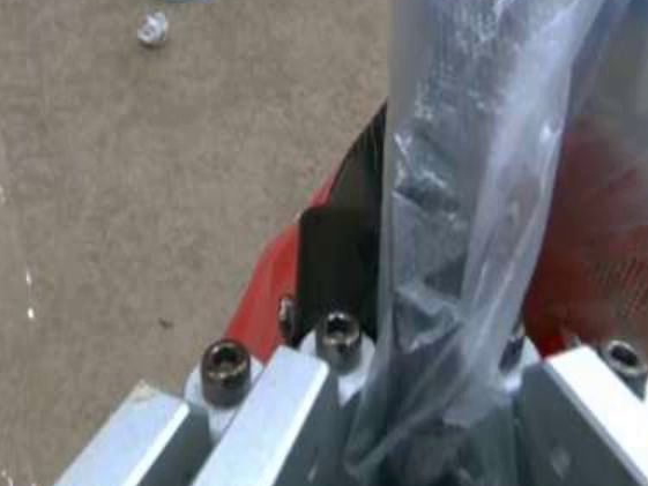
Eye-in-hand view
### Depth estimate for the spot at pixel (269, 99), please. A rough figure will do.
Its depth is about 61 cm.

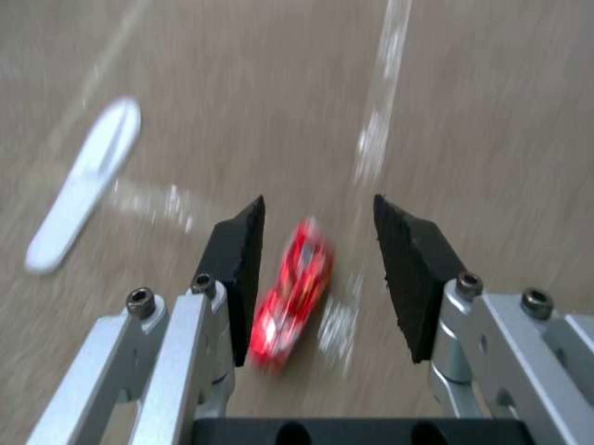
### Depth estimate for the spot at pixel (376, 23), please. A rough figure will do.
Its depth is about 62 cm.

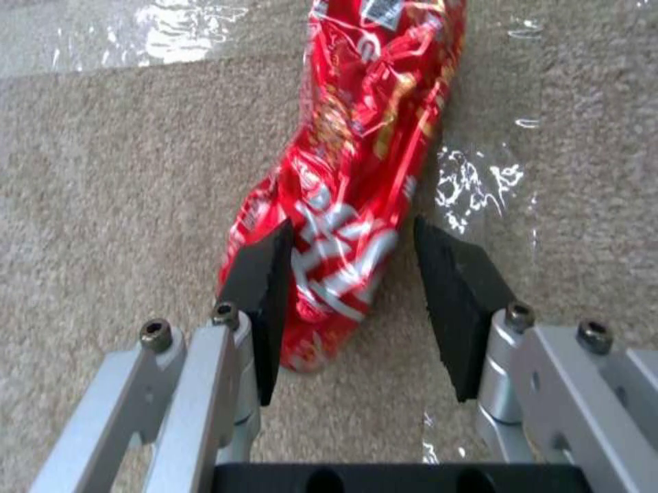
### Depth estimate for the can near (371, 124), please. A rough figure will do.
Its depth is about 13 cm.

